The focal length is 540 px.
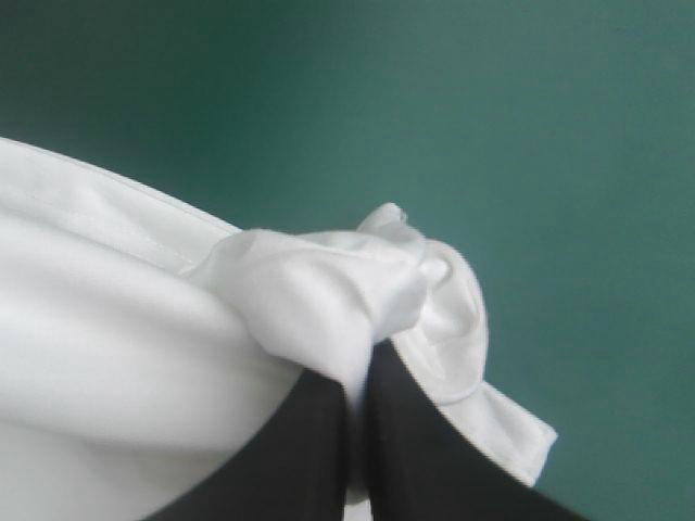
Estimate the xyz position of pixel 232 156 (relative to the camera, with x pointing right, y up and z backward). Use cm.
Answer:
(-4.0, 2.7, -18.8)

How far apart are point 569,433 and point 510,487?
0.127 meters

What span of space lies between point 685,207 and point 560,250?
0.158ft

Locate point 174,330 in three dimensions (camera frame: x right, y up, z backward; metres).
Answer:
(-0.045, -0.025, -0.139)

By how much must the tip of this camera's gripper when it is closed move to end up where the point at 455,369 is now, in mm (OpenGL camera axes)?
(32, -8, -40)

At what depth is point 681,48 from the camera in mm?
200

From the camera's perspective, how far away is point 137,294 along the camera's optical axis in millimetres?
141

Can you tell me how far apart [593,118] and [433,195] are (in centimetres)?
6.6

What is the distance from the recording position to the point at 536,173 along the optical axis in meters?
0.190

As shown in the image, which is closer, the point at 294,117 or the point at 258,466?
the point at 258,466

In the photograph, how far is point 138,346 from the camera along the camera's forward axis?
14.1 cm

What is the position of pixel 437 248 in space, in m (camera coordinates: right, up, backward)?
(0.029, -0.004, -0.172)

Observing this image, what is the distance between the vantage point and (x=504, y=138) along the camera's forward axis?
19.2cm

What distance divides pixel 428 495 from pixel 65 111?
0.602ft

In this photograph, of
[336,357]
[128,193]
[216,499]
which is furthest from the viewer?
[128,193]

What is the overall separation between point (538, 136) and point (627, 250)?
1.97 inches

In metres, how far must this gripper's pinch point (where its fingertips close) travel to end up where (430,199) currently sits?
0.084

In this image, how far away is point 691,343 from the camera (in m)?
0.182

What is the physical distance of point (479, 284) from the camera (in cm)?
17.8

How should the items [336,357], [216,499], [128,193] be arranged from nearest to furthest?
[216,499]
[336,357]
[128,193]

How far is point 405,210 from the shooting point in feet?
0.611

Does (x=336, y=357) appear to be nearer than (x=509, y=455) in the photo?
Yes

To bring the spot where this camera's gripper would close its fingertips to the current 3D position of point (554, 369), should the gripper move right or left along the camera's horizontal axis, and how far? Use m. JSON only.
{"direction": "right", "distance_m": 0.068}

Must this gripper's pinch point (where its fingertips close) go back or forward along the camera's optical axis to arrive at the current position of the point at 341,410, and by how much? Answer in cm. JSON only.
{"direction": "back", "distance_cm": 3.3}

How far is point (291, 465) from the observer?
0.072 meters

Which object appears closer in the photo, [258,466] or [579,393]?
[258,466]

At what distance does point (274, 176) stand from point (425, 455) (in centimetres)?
12.9
